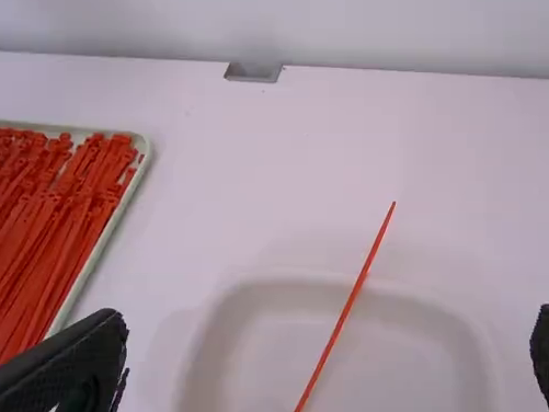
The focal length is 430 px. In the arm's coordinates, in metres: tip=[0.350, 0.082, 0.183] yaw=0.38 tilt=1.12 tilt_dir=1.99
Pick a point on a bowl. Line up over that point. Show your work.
Bowl: pixel (436, 343)
Going straight down, the gripper lands: below the picture
Gap right in the picture ~ 0.052 m
Gap up in the picture ~ 0.057 m
Picture right, in the arm's axes = (cos(yaw), sin(yaw)) = (cos(0.38), sin(0.38)) = (0.929, 0.371)
Picture up, in the arm's axes = (-sin(yaw), cos(yaw)) = (-0.371, 0.929)
Move = gap right * picture right + gap up * picture up = 0.052 * (0.929, 0.371) + 0.057 * (-0.371, 0.929) = (0.027, 0.072) m
New position = tip + move = (0.350, 0.082) + (0.027, 0.072) = (0.377, 0.154) m
Length of the move = sqrt(0.027**2 + 0.072**2) = 0.077 m
Lined up to begin with (within 0.02 m)? 0.077 >= 0.02, so no
